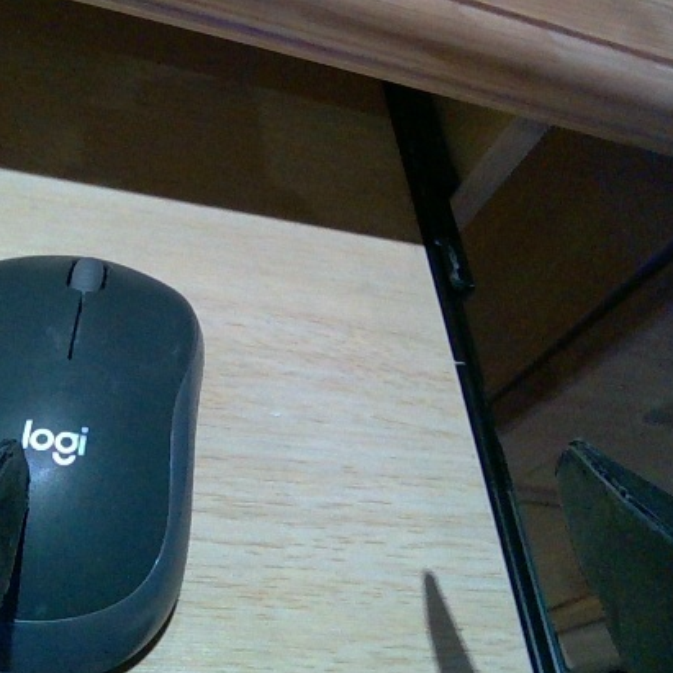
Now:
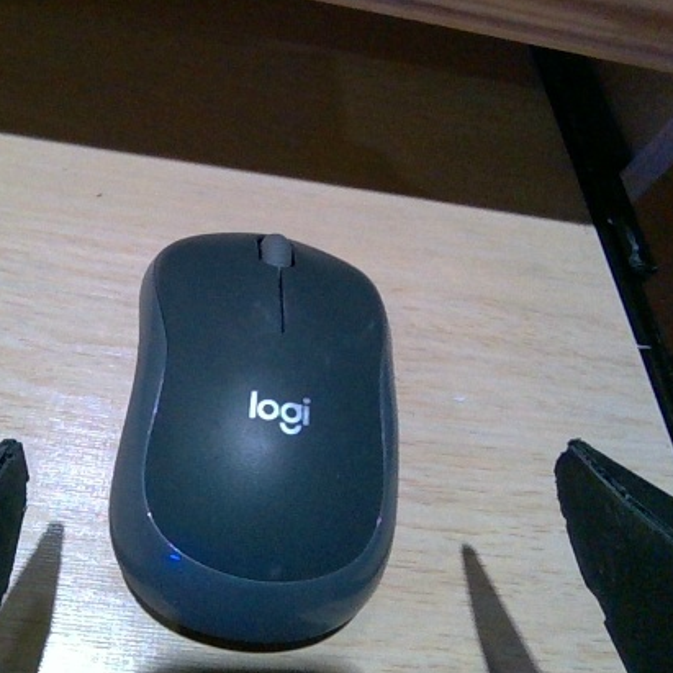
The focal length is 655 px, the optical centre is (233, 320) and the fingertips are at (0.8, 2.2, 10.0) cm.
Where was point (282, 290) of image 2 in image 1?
[79, 316]
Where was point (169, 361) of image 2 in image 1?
out of view
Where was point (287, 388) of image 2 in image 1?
[65, 417]
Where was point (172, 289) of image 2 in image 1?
out of view
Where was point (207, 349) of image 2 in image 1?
out of view
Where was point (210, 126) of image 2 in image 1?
[50, 140]
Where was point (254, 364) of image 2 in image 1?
[34, 392]
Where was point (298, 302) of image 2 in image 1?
[95, 328]
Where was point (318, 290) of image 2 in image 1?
[119, 315]
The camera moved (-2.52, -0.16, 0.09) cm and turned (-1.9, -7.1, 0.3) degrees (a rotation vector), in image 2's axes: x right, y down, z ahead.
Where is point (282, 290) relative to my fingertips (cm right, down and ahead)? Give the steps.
Match in image 1: (79, 316)
Lens distortion: small
With the camera's turn undone = (79, 316) rotated by (1.9, 7.1, -0.3) degrees = (162, 295)
Disparity in x = 162 - 282 = -120 px
Pixels from centre = 162 - 233 = -71 px
Depth = (focal length × move right - pixels from centre × move ahead) / disparity = (655 × (-2.52) - (-71) × 0.09) / (-120) = (-1650.6 - (-6.39)) / (-120) = -1644.21 / (-120) = 13.7 cm
Right of the camera = (x - centre x) × depth / focal length = (282 - 233) × 13.7 / 655 = 1.0 cm
Down from the camera = (y - centre y) × depth / focal length = (290 - 320) × 13.7 / 655 = -0.6 cm
From the fingertips = (right, down, depth) - fingertips = (1.0, -0.6, 13.7) - (0.8, 2.2, 10.0) = (0.2, -2.8, 3.7) cm
Between the fingers? no
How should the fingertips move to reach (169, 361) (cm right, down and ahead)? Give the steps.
Match in image 1: out of view, so can't triangulate
Estimated depth ≈ 12.7 cm
Right of the camera = (x - centre x) × depth / focal length = (169 - 233) × 12.7 / 655 = -1.2 cm
Down from the camera = (y - centre y) × depth / focal length = (361 - 320) × 12.7 / 655 = 0.8 cm
From the fingertips = (right, down, depth) - fingertips = (-1.2, 0.8, 12.7) - (0.8, 2.2, 10.0) = (-2.0, -1.4, 2.7) cm
Between the fingers? no
